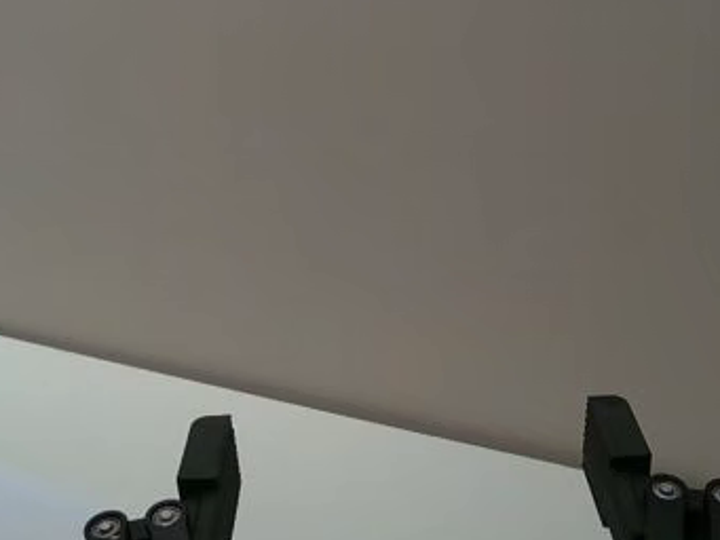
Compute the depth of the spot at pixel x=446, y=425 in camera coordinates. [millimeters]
That's 502 millimeters.

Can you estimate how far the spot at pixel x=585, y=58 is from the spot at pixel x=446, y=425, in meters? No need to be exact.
Around 0.23 meters, point to point.

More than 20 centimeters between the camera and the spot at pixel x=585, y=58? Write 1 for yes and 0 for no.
1

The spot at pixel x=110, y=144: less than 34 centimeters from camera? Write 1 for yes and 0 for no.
0

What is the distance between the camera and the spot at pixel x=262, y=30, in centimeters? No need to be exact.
I'd say 46 centimeters.

